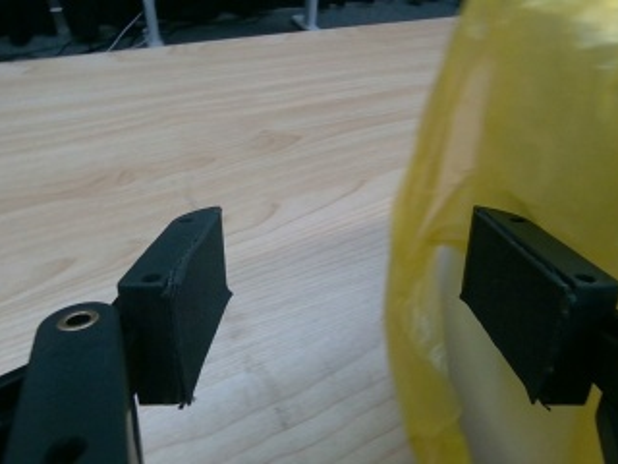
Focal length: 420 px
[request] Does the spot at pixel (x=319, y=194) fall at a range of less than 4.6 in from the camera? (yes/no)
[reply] no
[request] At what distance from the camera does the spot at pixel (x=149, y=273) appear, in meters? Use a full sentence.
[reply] Seen from the camera, the spot at pixel (x=149, y=273) lies at a depth of 0.075 m.
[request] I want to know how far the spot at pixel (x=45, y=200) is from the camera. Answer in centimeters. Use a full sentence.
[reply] The depth of the spot at pixel (x=45, y=200) is 24.8 cm.
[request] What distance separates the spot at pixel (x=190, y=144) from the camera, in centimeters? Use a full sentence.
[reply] The spot at pixel (x=190, y=144) is at a depth of 29.9 cm.
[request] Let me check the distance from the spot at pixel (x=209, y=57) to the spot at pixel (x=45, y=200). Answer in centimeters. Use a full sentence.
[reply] The distance of the spot at pixel (x=209, y=57) from the spot at pixel (x=45, y=200) is about 21.7 cm.
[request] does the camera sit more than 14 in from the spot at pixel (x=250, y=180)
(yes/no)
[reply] no
